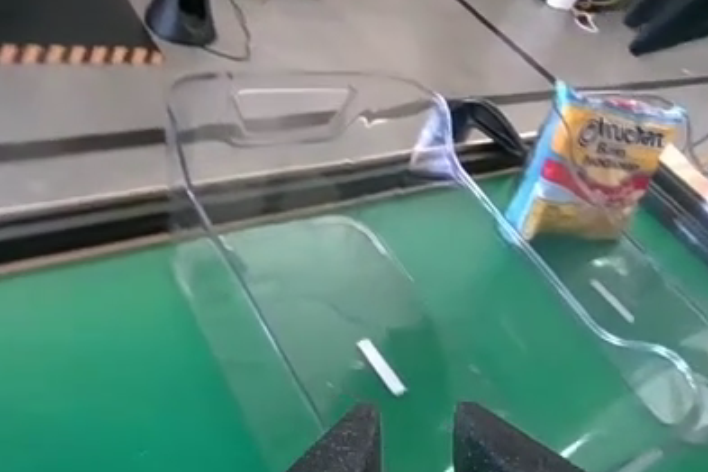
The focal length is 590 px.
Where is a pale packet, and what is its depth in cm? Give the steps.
Position in the image: (595, 161)
Edge pixels: (567, 235), (627, 96)
Apparent span = √((627 - 567)² + (235 - 96)²) = 151 px
Physical span ≈ 10.7 cm
Depth = focal length × physical span / apparent span = 590 × 10.7 / 151 = 41.8 cm
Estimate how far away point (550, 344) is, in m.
0.400
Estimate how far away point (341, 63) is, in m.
2.324
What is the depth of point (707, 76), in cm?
373.0
